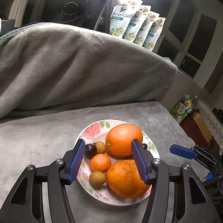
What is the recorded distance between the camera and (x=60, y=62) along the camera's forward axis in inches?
6.40

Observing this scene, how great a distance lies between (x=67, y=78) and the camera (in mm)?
192

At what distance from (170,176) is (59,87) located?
0.23m

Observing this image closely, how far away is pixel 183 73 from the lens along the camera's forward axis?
151.8cm

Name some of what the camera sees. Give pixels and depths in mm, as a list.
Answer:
- blanket-covered backrest [58, 68]: 169 mm
- floral plate [93, 130]: 209 mm
- small mandarin [100, 162]: 152 mm

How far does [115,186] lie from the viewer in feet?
0.39

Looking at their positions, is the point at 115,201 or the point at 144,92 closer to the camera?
the point at 115,201

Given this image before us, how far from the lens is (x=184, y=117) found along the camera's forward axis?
0.66m

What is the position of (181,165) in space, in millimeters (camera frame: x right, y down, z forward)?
(207, 155, 229)

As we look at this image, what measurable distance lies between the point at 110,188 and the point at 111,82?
0.777 ft

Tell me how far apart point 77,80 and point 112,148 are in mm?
152

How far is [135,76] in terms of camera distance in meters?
0.30

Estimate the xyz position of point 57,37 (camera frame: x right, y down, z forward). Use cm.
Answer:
(-9.5, -13.2, 13.6)

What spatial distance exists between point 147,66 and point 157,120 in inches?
7.51

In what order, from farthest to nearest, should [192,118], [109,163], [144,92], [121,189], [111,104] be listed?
[192,118], [144,92], [111,104], [109,163], [121,189]

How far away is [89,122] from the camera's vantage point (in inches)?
9.90

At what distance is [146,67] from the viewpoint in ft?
0.96

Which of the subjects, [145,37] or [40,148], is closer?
[40,148]
